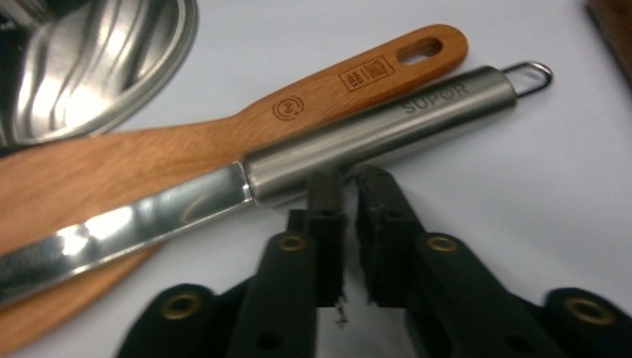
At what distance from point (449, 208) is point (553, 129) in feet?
0.177

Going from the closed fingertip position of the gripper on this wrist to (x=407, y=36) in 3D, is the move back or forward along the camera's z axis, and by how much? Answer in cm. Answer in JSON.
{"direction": "forward", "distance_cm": 2.8}

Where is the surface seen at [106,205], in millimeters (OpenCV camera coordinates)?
(-77, 9, 118)

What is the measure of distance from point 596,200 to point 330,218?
9.8 cm

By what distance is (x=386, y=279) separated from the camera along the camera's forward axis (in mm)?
78

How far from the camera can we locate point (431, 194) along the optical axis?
116 millimetres

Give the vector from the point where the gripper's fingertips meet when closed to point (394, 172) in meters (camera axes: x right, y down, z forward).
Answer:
(0.020, -0.011, 0.006)

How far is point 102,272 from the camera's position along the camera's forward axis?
108mm

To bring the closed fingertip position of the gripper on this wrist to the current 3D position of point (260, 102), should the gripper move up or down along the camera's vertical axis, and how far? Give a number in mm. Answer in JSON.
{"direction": "up", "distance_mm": 40}

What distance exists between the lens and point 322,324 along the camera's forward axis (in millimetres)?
98

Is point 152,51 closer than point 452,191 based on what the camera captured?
No

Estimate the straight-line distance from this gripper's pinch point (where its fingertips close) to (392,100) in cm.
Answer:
4.5

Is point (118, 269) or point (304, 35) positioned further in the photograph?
point (304, 35)

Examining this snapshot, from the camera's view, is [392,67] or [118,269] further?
[392,67]

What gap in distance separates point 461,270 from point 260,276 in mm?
39

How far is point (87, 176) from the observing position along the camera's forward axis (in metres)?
0.124

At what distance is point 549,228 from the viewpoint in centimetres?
10.7

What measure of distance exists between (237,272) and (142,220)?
1.55 inches

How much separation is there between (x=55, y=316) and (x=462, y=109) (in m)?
0.154

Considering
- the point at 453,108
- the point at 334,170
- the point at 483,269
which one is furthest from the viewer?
the point at 453,108

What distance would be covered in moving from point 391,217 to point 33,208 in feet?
0.426

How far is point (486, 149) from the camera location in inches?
4.79

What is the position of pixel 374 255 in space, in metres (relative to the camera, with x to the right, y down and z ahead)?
(0.014, 0.018, 0.077)

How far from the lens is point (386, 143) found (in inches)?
4.00

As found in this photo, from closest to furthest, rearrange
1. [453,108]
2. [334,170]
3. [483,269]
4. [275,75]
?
[483,269]
[334,170]
[453,108]
[275,75]

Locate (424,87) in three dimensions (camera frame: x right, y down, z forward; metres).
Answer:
(0.047, -0.039, 0.137)

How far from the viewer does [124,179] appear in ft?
0.402
